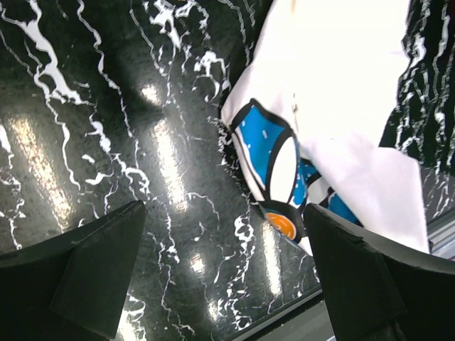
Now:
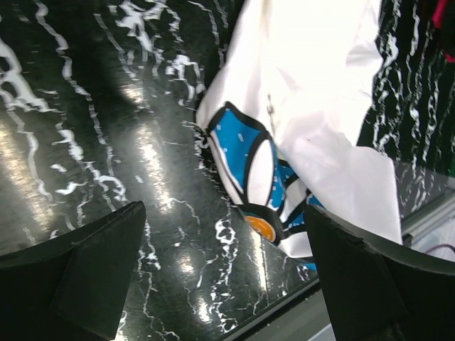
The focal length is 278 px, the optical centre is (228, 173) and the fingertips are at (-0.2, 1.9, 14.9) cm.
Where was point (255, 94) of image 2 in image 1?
[280, 92]
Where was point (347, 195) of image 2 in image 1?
[371, 195]
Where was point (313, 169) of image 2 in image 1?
[336, 168]
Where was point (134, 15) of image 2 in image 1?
[166, 12]
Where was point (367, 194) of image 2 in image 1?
[392, 195]
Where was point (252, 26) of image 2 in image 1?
[280, 24]
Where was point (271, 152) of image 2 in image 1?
[295, 150]
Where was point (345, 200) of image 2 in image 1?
[369, 200]
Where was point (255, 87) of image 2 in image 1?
[280, 85]
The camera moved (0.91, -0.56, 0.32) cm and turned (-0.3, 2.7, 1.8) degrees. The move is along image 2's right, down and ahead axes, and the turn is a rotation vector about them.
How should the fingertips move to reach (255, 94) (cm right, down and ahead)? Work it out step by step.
Same point in image 1: (280, 92)
Lens distortion: small
Corrected for the turn = (280, 92) rotated by (0.3, -2.7, -1.8) degrees = (264, 90)
Disparity in x = 264 - 255 = 9 px, too small to triangulate
Estimated depth: about 26.5 cm
Right of the camera = (x - centre x) * depth / focal length = (255 - 228) * 26.5 / 278 = 2.6 cm
Down from the camera = (y - centre y) * depth / focal length = (94 - 173) * 26.5 / 278 = -7.5 cm
Offset = (right, down, depth) - fingertips = (2.6, -7.5, 26.5) - (-0.2, 1.9, 14.9) = (2.8, -9.4, 11.6) cm
If I closed now, would that point be between the fingertips? no
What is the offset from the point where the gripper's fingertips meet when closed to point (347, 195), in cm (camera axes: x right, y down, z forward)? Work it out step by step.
Same point in image 1: (371, 195)
Lens distortion: small
Corrected for the turn = (371, 195) rotated by (0.3, -2.7, -1.8) degrees = (355, 189)
Disparity in x = 355 - 347 = 8 px, too small to triangulate
Estimated depth: about 26.0 cm
Right of the camera = (x - centre x) * depth / focal length = (347 - 228) * 26.0 / 278 = 11.1 cm
Down from the camera = (y - centre y) * depth / focal length = (195 - 173) * 26.0 / 278 = 2.1 cm
Offset = (right, down, depth) - fingertips = (11.1, 2.1, 26.0) - (-0.2, 1.9, 14.9) = (11.3, 0.2, 11.1) cm
If I closed now, would that point be between the fingertips? no
